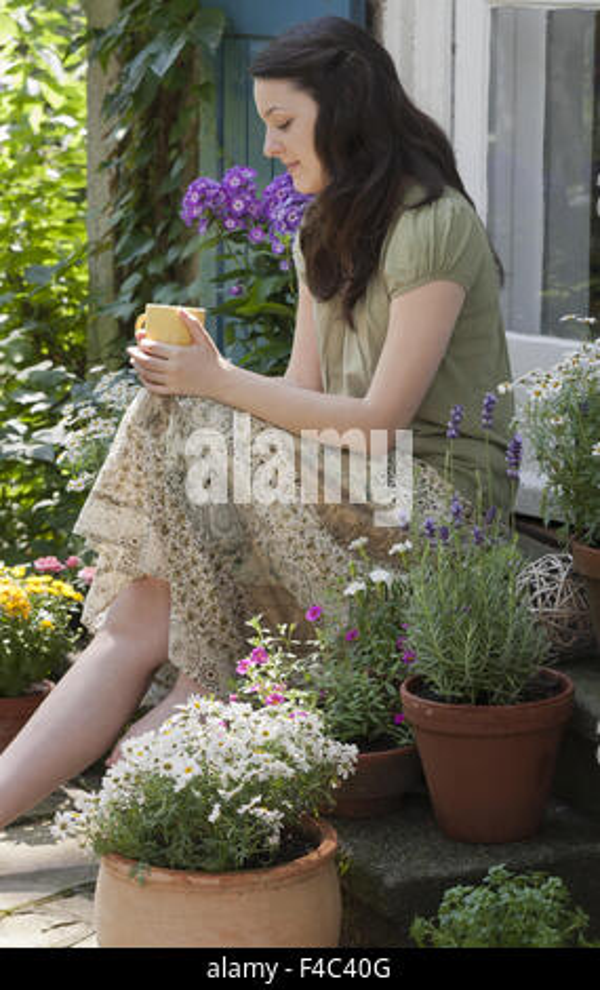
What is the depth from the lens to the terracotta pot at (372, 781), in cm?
238.9
